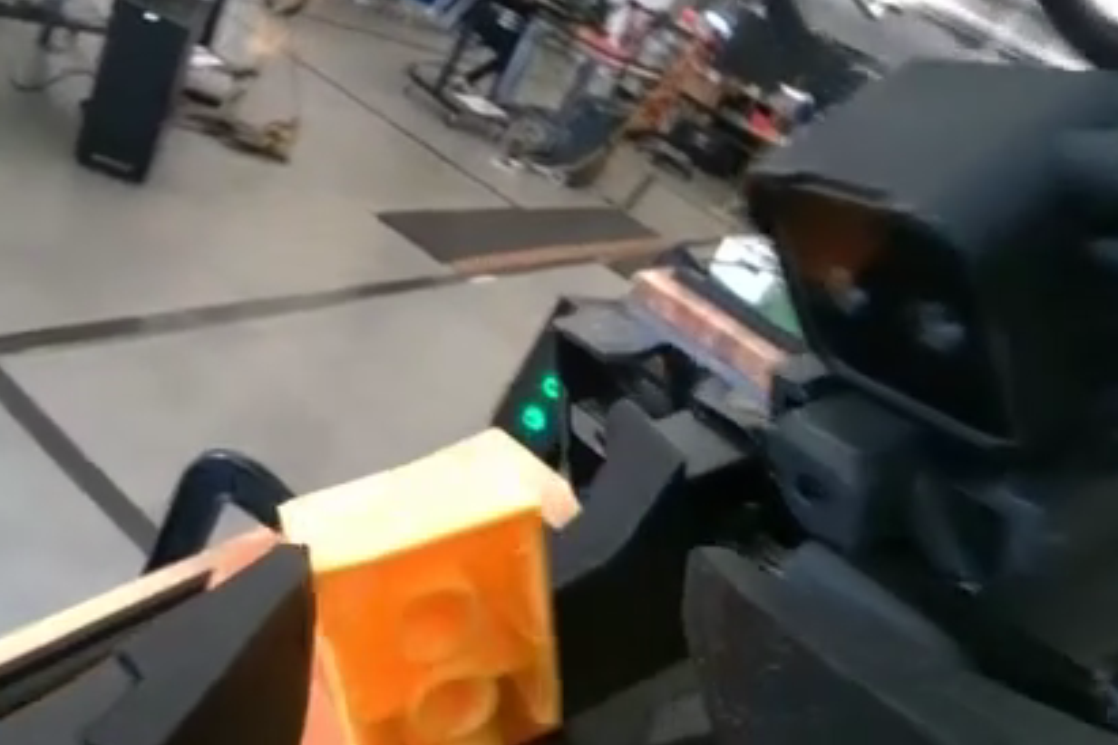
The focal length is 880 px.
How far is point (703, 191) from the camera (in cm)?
538.9
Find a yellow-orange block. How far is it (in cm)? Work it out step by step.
Location: (422, 534)
Edges: (330, 696), (550, 625)
Apparent size = √((550 - 330)² + (696 - 625)²) = 231 px
Actual size ≈ 3.3 cm
Depth = focal length · actual size / apparent size = 880 · 3.3 / 231 = 12.6 cm
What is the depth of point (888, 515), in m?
0.149
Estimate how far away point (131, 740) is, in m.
0.061
